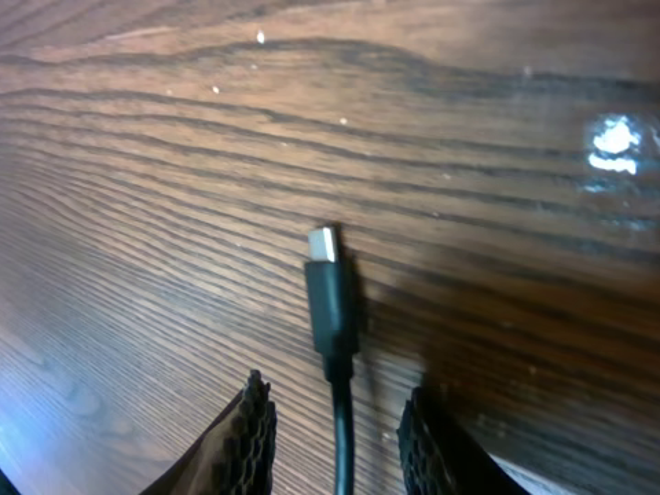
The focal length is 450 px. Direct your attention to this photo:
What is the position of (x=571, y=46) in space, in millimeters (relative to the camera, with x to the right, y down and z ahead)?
(34, -28, 60)

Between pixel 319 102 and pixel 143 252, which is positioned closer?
pixel 319 102

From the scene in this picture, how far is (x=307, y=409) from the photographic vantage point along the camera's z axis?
12.4 centimetres

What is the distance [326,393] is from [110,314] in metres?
0.115

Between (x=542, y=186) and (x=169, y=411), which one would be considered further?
(x=169, y=411)

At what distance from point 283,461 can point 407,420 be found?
0.063m

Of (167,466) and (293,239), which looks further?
(167,466)

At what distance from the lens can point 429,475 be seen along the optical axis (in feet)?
0.250

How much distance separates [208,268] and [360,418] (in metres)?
0.061

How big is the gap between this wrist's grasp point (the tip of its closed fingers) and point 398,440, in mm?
20

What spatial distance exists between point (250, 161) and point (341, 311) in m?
0.042

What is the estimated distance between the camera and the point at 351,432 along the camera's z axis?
0.347 ft

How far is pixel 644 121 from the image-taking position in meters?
0.058

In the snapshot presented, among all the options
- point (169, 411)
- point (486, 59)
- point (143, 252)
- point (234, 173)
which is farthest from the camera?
point (169, 411)

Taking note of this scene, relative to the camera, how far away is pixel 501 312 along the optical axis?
79mm

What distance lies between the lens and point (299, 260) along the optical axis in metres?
0.108

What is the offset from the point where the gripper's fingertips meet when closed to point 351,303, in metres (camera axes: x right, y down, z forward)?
(0.001, -0.022, 0.003)

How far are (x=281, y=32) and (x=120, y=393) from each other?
18.5 cm

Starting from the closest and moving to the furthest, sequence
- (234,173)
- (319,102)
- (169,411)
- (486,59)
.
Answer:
1. (486,59)
2. (319,102)
3. (234,173)
4. (169,411)

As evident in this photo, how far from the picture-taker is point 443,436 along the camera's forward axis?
70 mm

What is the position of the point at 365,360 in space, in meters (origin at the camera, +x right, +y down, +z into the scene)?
(0.008, 0.027, 0.104)

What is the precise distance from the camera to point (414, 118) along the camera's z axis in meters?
0.078

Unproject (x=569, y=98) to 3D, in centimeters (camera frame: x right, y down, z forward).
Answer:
(3.5, -2.1, 6.2)

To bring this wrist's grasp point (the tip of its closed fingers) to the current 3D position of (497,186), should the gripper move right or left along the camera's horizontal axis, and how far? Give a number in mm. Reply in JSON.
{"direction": "right", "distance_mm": 24}

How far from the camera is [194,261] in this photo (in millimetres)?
136

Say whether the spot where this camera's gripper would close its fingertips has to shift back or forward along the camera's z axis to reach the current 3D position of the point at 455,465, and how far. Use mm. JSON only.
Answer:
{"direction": "back", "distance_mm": 33}

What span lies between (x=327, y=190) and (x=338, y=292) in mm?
22
